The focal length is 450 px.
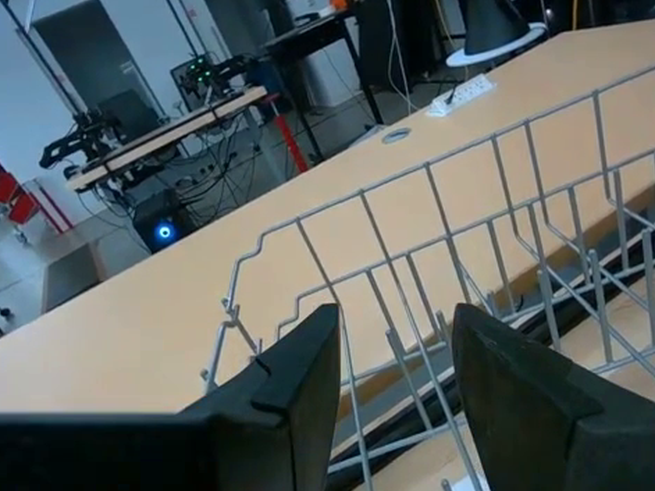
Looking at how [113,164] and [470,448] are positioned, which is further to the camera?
[113,164]

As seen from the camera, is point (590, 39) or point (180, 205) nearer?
point (590, 39)

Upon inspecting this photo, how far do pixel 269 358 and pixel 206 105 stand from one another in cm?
301.4

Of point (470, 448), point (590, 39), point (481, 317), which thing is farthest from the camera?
point (590, 39)

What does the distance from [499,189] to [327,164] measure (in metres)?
0.542

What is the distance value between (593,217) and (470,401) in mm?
483

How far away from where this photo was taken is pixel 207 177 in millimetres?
3239

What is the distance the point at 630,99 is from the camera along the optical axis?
2.330ft

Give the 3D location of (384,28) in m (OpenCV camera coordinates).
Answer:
(0.389, -1.469, 3.039)

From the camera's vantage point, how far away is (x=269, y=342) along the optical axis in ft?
1.796

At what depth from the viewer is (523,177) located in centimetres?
64.8

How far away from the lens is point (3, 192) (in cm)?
406.0

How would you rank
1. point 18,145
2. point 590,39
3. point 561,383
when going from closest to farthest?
point 561,383 < point 590,39 < point 18,145

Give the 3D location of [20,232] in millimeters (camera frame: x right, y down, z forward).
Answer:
(-2783, -112, 4155)

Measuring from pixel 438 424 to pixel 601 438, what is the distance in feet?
1.114

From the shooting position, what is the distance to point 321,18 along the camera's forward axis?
117.64 inches

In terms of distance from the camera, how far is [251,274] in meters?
0.739

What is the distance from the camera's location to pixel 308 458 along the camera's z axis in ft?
0.229

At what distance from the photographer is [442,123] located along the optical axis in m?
1.034

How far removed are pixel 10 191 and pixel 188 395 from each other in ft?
14.702

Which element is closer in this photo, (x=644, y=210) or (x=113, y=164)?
(x=644, y=210)

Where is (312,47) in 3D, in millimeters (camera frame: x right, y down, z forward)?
(-100, -1320, 3020)

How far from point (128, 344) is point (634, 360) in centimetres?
66.8
